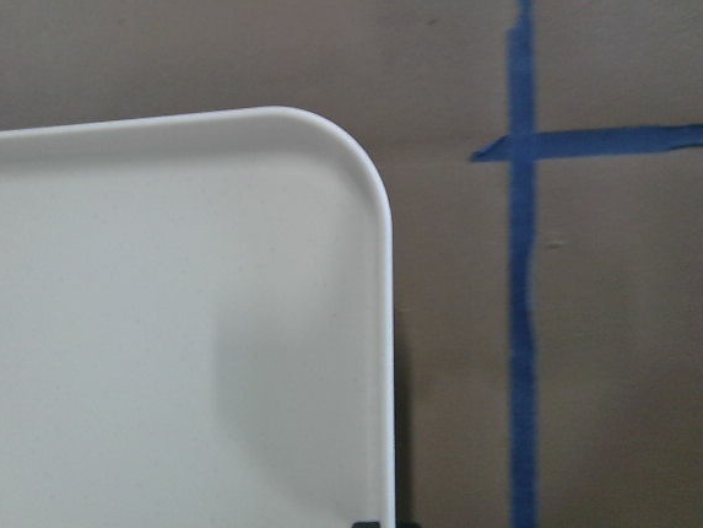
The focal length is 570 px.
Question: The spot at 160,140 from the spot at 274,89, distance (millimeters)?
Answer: around 70 mm

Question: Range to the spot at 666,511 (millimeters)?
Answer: around 203 mm

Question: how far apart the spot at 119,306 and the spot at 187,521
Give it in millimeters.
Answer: around 79 mm

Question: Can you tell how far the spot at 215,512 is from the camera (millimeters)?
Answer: around 195 mm

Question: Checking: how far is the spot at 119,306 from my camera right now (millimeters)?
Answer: around 205 mm

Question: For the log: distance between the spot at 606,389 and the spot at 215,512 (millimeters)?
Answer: around 145 mm

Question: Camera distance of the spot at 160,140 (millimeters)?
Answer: around 192 mm

